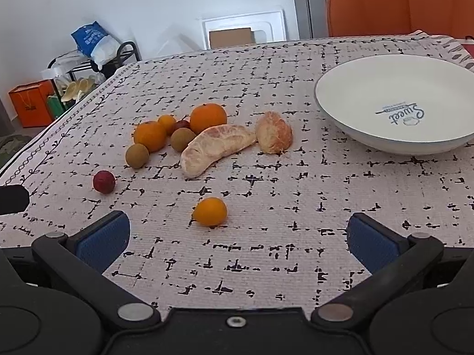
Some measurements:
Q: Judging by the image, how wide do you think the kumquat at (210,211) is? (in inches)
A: 1.0 in
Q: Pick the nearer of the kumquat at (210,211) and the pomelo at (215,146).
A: the kumquat
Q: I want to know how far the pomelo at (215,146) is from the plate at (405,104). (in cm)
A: 22.7 cm
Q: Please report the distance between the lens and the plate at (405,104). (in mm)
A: 368 mm
